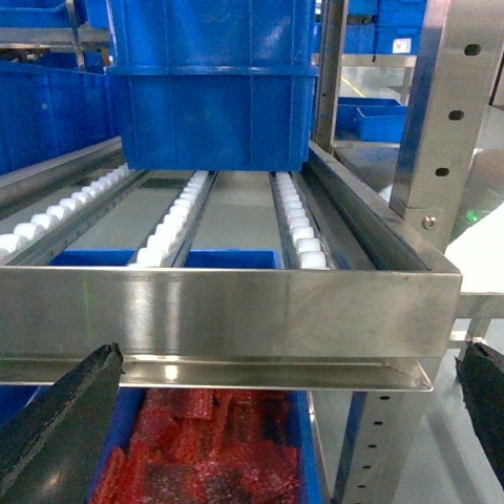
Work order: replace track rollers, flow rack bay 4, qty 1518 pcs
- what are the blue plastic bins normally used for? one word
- Storage
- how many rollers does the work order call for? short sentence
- The work order calls for 1518 pcs.
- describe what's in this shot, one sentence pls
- A stainless steel frame with rows of white rollers sits in front of stacked blue plastic bins, with a blue bin holding red mesh material underneath and dark gripper fingers at the lower corners.
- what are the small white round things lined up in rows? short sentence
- They're white rollers set in metal tracks.
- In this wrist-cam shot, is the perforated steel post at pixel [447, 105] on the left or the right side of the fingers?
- Right
